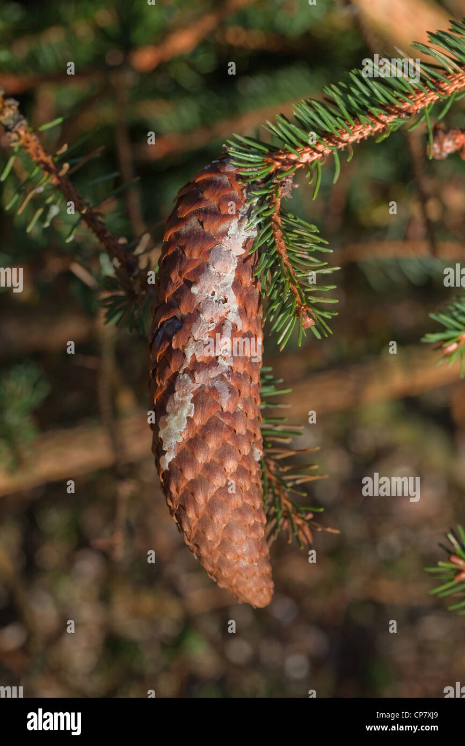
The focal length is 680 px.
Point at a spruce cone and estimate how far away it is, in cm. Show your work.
Pixel: (213, 382)
Edge pixels: (202, 170), (239, 599)
Size in the image = √((239 - 202)² + (599 - 170)²) = 431 px
Physical size ≈ 13.2 cm
Distance from the camera = focal length · physical size / size in the image = 680 · 13.2 / 431 = 20.8 cm
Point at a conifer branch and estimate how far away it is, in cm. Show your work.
Pixel: (289, 269)
Edge pixels: (277, 188), (307, 328)
Size in the image = √((307 - 277)² + (328 - 188)²) = 143 px
Physical size ≈ 4.3 cm
Distance from the camera = focal length · physical size / size in the image = 680 · 4.3 / 143 = 20.4 cm
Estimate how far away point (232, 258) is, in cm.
20.6
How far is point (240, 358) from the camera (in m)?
0.208
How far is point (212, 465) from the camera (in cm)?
20.9
